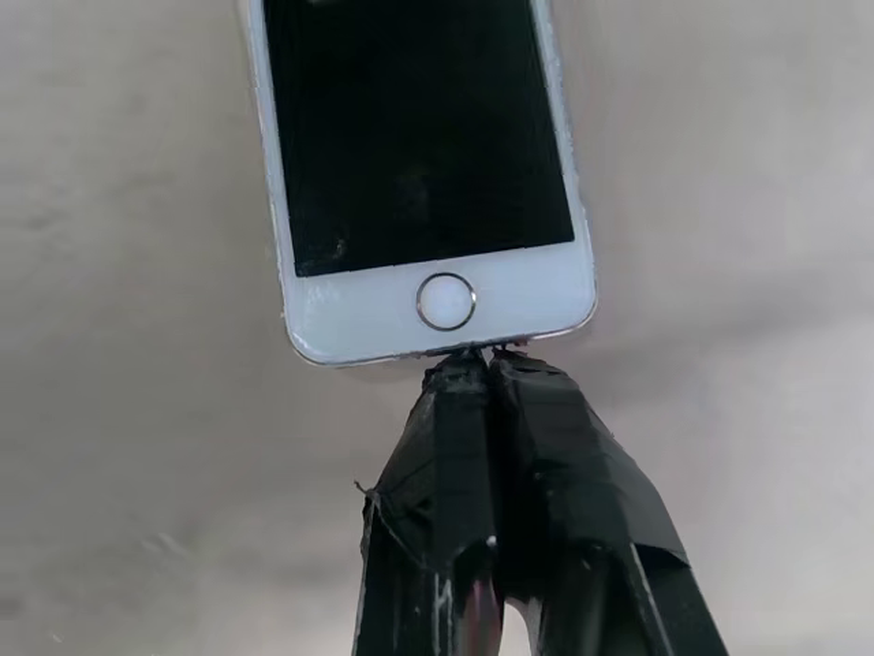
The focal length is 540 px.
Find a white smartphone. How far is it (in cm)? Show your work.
Position in the image: (429, 215)
Endpoints: (268, 186), (572, 146)
Size in the image = √((572 − 268)² + (186 − 146)²) = 307 px
True size ≈ 5.4 cm
Distance = focal length × true size ÷ size in the image = 540 × 5.4 ÷ 307 = 9.5 cm
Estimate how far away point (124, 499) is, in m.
0.11
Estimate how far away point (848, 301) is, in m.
0.12
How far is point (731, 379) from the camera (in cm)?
12.2
